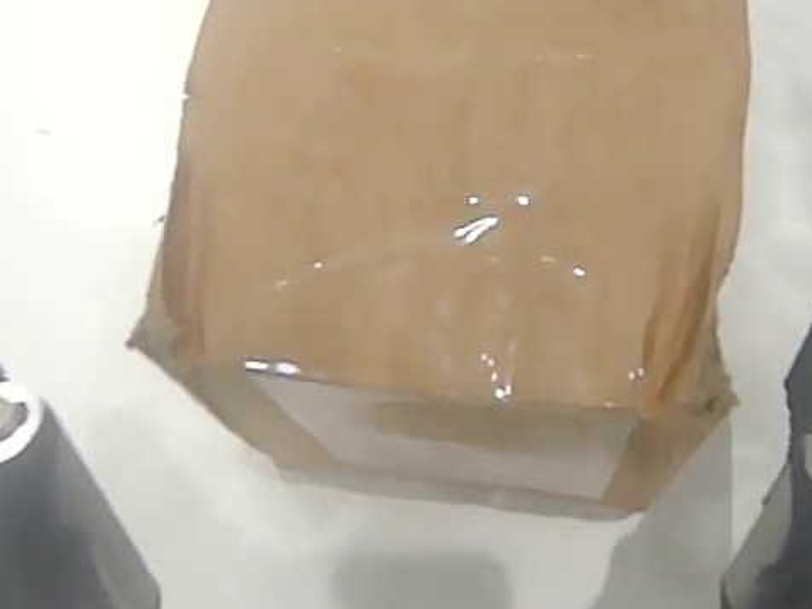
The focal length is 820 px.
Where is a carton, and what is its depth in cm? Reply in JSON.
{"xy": [464, 171], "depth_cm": 10.7}
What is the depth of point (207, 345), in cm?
10.0
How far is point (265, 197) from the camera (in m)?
0.108
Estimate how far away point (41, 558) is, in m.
0.069
